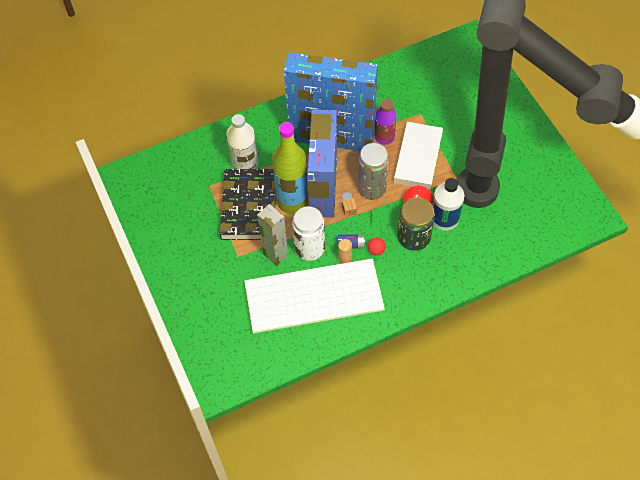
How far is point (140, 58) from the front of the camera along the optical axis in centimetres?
374.8

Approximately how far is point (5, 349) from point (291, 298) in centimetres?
138.9

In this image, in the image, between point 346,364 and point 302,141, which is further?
point 346,364

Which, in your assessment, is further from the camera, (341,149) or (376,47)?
(376,47)

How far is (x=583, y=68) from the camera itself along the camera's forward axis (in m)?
1.837

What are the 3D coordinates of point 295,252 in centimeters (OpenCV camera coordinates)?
(-5.8, 2.9, 227.6)

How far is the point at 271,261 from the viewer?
226.3 cm

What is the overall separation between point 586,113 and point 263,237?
29.69 inches

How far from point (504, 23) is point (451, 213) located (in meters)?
0.566

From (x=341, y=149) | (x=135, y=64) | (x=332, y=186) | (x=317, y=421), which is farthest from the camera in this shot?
(x=135, y=64)

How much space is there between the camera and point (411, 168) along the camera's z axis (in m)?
2.351

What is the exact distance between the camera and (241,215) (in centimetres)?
229.7

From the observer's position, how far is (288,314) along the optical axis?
7.167 ft

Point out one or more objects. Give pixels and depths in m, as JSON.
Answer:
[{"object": "jar", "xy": [415, 224], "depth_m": 2.167}]

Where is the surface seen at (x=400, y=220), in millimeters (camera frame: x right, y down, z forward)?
(182, -44, 2196)

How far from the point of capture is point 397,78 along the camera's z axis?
2.517 meters

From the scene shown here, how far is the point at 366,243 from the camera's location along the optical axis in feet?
7.494

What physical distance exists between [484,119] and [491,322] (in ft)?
4.156
